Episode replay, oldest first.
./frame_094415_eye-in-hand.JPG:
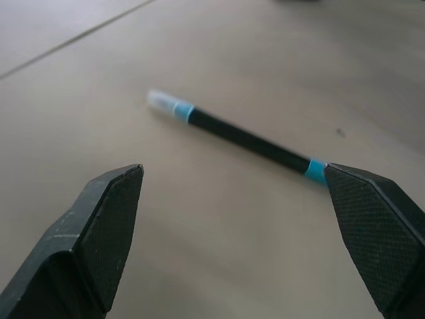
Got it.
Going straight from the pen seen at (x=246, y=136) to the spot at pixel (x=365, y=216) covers 10 cm.
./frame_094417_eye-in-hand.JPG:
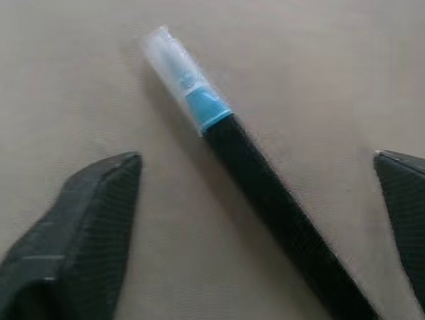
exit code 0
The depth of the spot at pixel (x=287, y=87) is 11 cm.
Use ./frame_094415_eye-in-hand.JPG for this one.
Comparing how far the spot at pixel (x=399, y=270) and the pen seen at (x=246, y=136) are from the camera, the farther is the pen seen at (x=246, y=136).
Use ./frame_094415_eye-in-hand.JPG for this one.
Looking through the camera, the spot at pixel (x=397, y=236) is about 6 cm away.
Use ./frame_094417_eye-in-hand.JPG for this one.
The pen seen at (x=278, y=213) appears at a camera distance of 10 cm.
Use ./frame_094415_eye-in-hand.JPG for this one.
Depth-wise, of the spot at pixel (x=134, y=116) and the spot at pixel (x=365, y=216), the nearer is the spot at pixel (x=365, y=216).
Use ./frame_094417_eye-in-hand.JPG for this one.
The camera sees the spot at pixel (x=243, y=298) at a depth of 9 cm.
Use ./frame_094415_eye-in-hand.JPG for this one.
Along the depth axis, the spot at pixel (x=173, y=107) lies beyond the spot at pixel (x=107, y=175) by 9 cm.
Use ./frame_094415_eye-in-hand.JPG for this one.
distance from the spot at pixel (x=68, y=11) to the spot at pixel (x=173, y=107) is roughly 14 cm
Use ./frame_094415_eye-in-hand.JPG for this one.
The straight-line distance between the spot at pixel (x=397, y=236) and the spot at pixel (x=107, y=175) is 8 cm.
